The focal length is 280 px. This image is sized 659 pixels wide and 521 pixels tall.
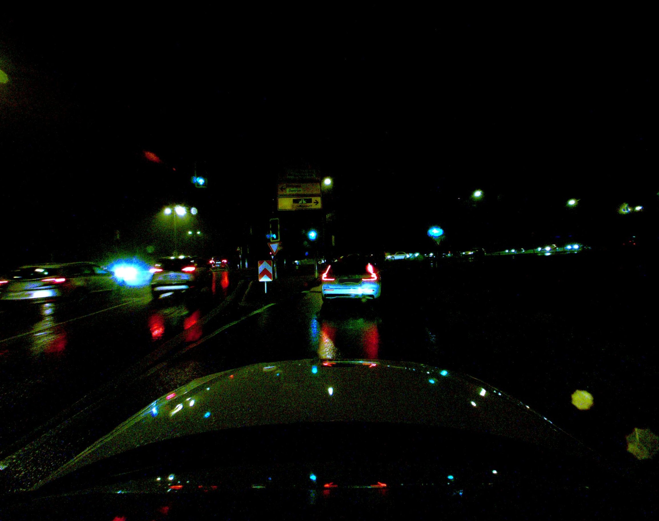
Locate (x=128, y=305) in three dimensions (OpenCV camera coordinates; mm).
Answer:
(-6442, 1424, 8898)

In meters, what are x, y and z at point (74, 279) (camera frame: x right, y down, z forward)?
(-8.05, 0.57, 8.73)

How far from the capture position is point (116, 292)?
1119cm

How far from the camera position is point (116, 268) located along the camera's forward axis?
11.3 metres

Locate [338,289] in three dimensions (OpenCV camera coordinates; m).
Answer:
(0.24, 0.79, 7.83)

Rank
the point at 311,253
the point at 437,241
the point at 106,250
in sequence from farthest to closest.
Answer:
1. the point at 311,253
2. the point at 437,241
3. the point at 106,250

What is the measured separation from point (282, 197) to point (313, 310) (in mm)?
9283

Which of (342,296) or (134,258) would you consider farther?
(134,258)

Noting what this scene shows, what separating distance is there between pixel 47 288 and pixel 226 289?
5.94 metres

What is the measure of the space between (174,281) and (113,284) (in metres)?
3.32

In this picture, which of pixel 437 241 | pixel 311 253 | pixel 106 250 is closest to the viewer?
pixel 106 250

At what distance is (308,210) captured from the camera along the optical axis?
1789 centimetres

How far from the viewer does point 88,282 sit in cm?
944

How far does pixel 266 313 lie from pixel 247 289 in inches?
214

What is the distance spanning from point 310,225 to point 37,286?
31.0m

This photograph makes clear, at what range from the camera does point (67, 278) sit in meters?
8.51

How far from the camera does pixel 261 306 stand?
831 cm

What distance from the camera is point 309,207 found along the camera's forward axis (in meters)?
15.5

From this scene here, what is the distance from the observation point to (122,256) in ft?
34.3

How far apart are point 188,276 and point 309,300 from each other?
448 centimetres

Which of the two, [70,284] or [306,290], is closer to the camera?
[70,284]

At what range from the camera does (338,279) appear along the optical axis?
7759mm

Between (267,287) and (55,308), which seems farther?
(267,287)
